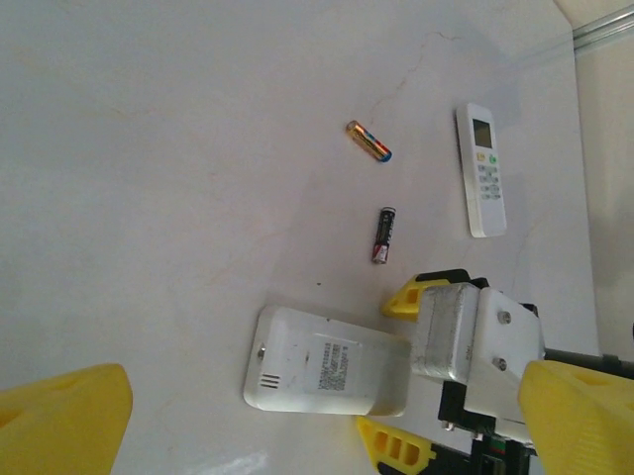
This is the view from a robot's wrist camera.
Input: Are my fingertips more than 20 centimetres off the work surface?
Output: Nope.
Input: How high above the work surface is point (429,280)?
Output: 4.2 centimetres.
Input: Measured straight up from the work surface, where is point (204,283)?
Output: 0.0 centimetres.
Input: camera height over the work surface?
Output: 18.8 centimetres.
